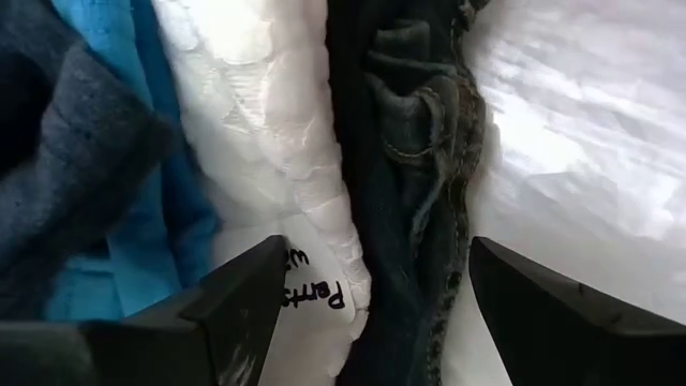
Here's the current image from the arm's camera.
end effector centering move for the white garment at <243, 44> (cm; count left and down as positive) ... 3.5, -6.0
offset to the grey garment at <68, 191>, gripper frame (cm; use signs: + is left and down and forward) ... 7.7, -2.8, -2.0
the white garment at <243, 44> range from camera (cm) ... 8.3
